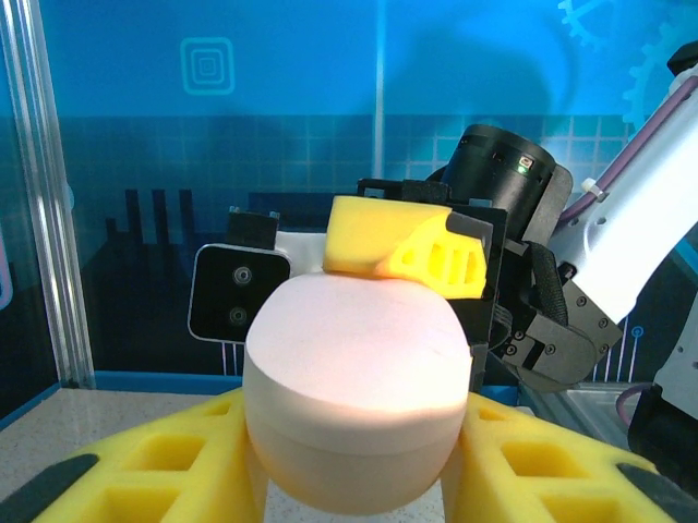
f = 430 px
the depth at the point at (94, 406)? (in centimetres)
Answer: 60
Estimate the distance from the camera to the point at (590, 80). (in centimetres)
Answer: 58
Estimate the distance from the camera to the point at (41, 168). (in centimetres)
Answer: 62
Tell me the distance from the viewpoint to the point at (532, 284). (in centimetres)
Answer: 24
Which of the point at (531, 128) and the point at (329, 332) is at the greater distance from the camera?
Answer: point at (531, 128)
